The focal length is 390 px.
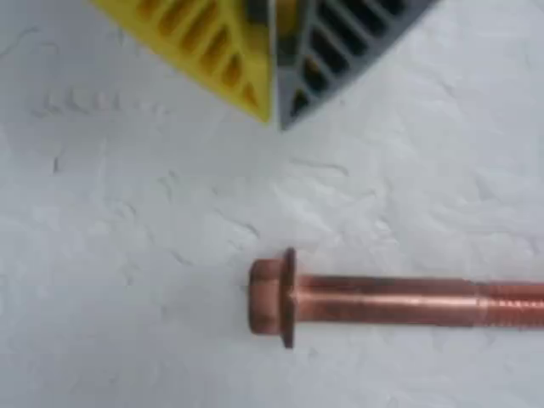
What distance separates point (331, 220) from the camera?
0.499ft

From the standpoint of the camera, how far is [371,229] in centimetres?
15.0

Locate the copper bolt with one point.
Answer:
(394, 300)

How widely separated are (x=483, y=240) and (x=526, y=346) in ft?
0.145

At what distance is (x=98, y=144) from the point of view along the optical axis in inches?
6.20

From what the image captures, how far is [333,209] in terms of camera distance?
0.500 ft

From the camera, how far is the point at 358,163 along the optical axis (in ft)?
0.501

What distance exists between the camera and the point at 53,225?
155mm

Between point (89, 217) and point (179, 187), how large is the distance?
3.8 cm

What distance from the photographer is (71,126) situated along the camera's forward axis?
0.158 m

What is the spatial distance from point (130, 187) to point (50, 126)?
0.041 metres

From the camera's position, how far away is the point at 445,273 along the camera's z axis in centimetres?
14.6

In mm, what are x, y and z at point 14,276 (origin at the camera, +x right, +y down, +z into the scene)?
(-97, 30, 152)

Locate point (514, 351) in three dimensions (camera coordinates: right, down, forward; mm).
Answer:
(96, 58, 147)

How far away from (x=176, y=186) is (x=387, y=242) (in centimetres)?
8.6
